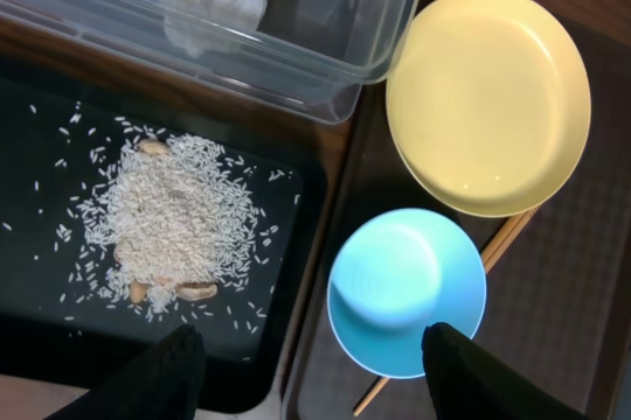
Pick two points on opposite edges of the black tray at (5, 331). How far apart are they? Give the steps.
True size: about 19.5 cm
Edge pixels: (52, 381), (134, 101)
Apparent size = sqrt((134 - 52)^2 + (381 - 101)^2) = 292 px
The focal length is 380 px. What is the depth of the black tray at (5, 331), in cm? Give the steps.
Distance = focal length * true size / apparent size = 380 * 19.5 / 292 = 25.4 cm
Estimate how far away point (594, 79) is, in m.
0.344
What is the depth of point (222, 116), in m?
0.284
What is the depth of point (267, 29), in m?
0.290
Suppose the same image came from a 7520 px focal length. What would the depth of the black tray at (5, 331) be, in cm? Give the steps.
Distance = focal length * true size / apparent size = 7520 * 19.5 / 292 = 502.2 cm
